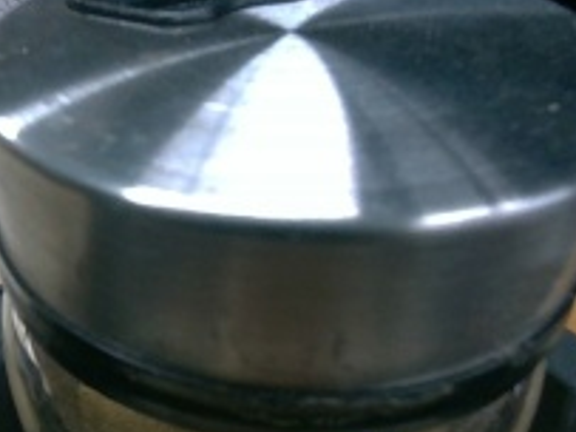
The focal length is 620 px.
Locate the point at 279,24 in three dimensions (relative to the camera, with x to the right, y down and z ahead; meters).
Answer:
(-0.001, -0.022, 0.072)

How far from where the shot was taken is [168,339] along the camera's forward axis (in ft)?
0.175

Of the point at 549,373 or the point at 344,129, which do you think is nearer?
the point at 344,129

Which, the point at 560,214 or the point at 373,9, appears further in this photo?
the point at 373,9

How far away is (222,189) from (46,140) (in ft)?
0.054

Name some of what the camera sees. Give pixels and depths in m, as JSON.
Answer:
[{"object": "brushed steel lid", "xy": [302, 137], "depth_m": 0.054}]

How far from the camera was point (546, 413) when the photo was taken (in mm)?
81

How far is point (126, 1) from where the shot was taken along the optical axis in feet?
0.248

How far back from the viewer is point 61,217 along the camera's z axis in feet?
0.164

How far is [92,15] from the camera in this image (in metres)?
0.073

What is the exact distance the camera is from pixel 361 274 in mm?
49

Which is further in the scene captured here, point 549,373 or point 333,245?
point 549,373

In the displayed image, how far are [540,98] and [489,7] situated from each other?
0.073 feet

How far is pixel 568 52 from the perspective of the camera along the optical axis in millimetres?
71

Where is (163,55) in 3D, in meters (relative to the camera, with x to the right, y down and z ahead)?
(-0.013, -0.017, 0.065)

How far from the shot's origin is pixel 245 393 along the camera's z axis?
0.055 m

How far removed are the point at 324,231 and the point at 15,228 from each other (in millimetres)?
30

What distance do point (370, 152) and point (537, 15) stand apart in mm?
37
